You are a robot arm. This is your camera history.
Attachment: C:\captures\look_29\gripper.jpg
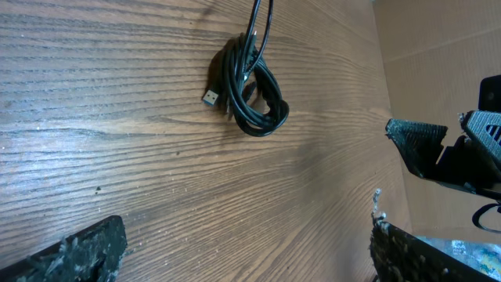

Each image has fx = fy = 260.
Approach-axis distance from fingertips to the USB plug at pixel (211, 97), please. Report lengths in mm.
The fingertips would draw level with the USB plug at pixel (211, 97) after a forward move of 179 mm.
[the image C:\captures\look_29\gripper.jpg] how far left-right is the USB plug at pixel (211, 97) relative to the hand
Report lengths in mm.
Lining my fingers up with the USB plug at pixel (211, 97) takes a sideways move of 40 mm left.
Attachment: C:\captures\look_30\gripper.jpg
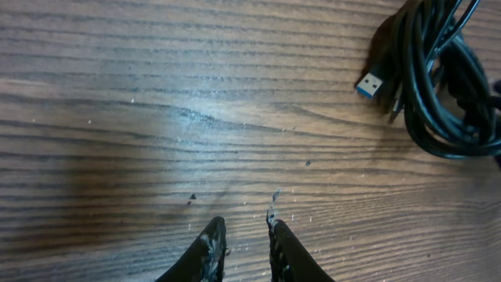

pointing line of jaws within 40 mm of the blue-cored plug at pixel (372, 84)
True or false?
false
